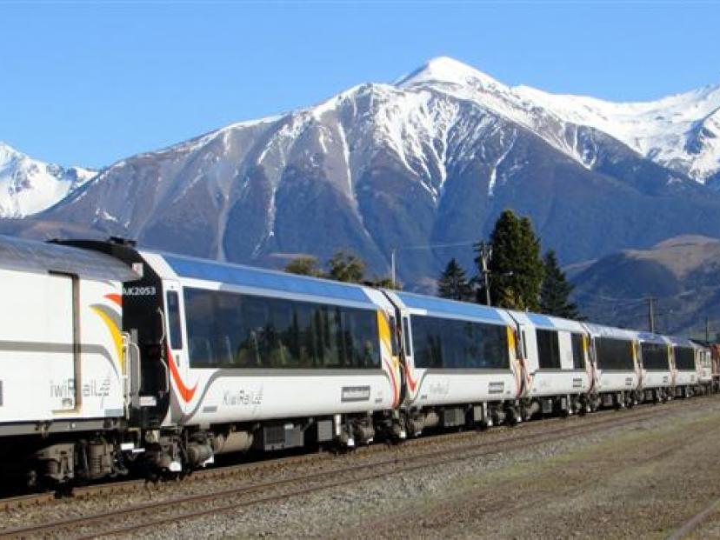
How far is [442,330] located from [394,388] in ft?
14.0

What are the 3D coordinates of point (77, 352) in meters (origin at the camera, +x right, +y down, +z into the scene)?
(-4.09, 1.20, 19.02)

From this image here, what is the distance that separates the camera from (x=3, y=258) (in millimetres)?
17519

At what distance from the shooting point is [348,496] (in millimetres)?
20718

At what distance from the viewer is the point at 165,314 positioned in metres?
21.5

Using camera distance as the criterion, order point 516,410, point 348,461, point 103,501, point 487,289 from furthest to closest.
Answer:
1. point 487,289
2. point 516,410
3. point 348,461
4. point 103,501

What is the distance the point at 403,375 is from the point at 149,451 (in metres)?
11.6

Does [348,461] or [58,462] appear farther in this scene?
[348,461]

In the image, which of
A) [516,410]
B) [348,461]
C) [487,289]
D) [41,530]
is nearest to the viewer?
[41,530]

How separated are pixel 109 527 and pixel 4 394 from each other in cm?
221

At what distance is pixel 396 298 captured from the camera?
3357cm

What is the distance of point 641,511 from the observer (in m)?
17.8

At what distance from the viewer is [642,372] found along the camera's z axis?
64.1m

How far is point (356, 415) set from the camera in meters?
31.0

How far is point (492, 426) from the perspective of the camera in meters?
42.7

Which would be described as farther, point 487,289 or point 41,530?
point 487,289

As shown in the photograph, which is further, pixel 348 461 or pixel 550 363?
pixel 550 363

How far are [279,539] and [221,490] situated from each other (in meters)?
5.95

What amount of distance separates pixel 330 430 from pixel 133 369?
29.3 feet

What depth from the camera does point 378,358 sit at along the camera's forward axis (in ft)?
102

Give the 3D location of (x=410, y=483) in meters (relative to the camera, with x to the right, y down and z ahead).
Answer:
(0.87, 3.71, 22.81)

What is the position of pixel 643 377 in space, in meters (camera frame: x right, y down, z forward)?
(13.87, 5.28, 64.29)

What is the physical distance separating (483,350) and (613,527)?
22851mm
